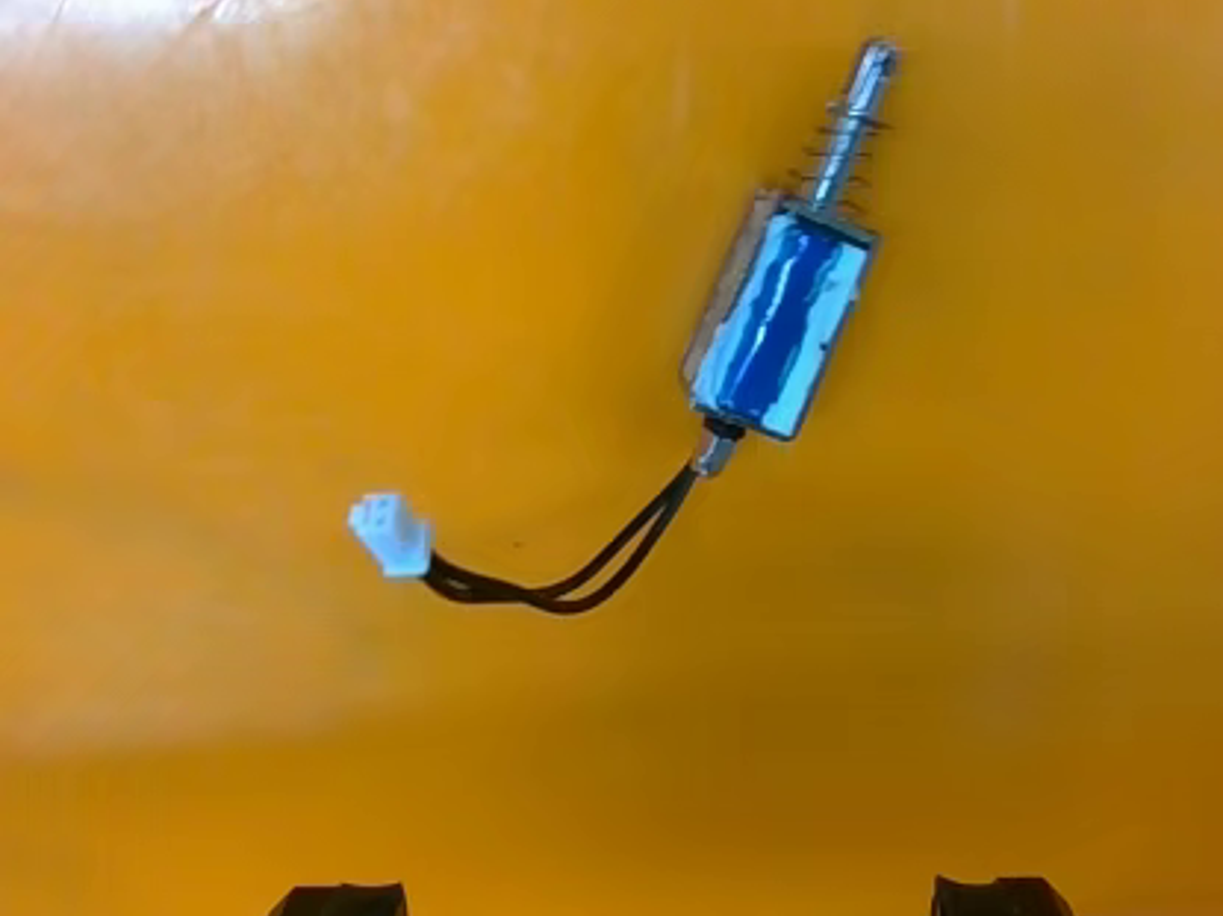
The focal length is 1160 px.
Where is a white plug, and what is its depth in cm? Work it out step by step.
Location: (384, 528)
Endpoints: (367, 497), (426, 574)
Apparent span = sqrt((426 - 367)^2 + (574 - 497)^2) = 97 px
Physical span ≈ 1.4 cm
Distance = focal length * physical span / apparent span = 1160 * 1.4 / 97 = 16.7 cm
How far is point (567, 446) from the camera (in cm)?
16.6
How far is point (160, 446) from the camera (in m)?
0.159
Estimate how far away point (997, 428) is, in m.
0.174
